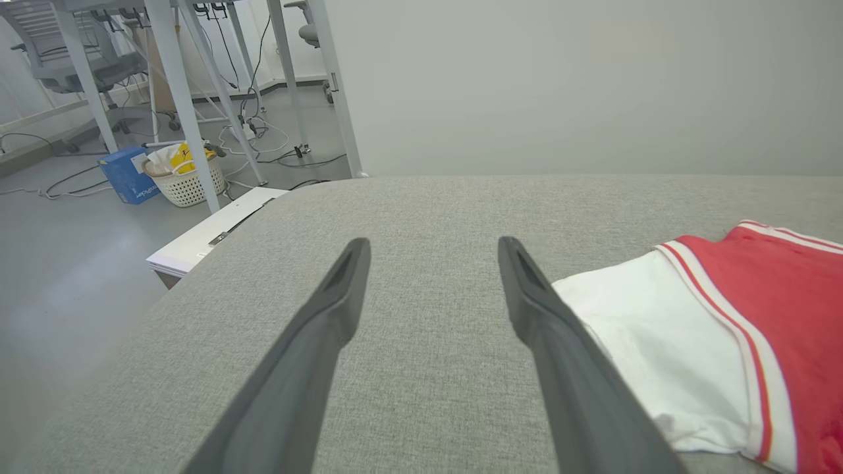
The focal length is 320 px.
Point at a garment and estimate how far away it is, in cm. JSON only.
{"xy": [712, 315], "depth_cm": 20.0}
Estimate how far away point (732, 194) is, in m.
0.32
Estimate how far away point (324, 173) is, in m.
1.37
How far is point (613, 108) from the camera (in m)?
0.54
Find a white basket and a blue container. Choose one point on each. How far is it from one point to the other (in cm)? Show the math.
White basket: at (180, 186), depth ≈ 119.7 cm
Blue container: at (135, 188), depth ≈ 129.9 cm
Gap in the image plane ≈ 27.3 cm
Depth gap = 129.9 - 119.7 = 10.2 cm
Straight-line distance = sqrt(gap in the image plane^2 + depth gap^2) = sqrt(27.3^2 + 10.2^2) = 29.1 cm
